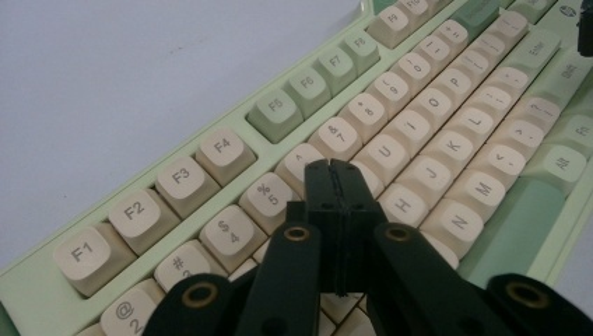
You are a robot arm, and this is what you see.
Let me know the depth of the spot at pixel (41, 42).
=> It's roughly 20.3 centimetres from the lens.
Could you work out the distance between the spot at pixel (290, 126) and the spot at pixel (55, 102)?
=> I get 14.9 centimetres.
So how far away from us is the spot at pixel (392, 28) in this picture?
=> It's about 15.6 centimetres away.
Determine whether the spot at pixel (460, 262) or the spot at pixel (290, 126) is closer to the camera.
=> The spot at pixel (460, 262), it seems.
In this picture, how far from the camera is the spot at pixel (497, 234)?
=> 11.1 centimetres or so.
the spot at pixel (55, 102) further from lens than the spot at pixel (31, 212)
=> Yes
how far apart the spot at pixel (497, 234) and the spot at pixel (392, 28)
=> I'd say 10.9 centimetres.
